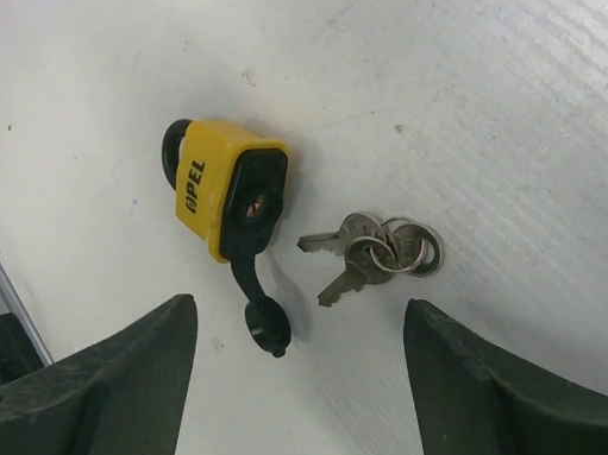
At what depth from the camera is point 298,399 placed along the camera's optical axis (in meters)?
0.214

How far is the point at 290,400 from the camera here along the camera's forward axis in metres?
0.216

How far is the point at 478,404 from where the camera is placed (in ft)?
0.278

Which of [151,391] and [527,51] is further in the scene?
[527,51]

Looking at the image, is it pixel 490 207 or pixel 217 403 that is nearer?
pixel 490 207

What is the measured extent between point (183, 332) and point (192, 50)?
5.70 inches

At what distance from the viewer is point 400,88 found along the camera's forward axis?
0.567 ft

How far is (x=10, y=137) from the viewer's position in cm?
34.4

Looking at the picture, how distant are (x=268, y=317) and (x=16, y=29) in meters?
0.260

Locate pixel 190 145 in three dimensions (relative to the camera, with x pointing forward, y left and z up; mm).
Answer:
(199, 43, 31)

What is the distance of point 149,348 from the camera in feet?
0.337

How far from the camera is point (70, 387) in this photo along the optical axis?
3.15 inches

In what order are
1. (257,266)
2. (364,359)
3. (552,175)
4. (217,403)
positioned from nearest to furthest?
1. (552,175)
2. (364,359)
3. (257,266)
4. (217,403)

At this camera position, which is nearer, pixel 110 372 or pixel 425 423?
pixel 110 372

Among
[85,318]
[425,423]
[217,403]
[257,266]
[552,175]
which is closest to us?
[425,423]

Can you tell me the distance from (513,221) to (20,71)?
31.0 centimetres

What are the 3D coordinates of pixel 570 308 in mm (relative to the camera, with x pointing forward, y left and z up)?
(147, -77, -23)

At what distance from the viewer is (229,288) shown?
23.2cm

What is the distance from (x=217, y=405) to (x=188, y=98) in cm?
14.5

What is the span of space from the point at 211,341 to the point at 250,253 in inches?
2.44

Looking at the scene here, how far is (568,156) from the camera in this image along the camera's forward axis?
14.4 centimetres

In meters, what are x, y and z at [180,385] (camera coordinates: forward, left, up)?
(0.129, 0.031, -0.040)

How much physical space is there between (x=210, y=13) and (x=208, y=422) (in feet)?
0.619
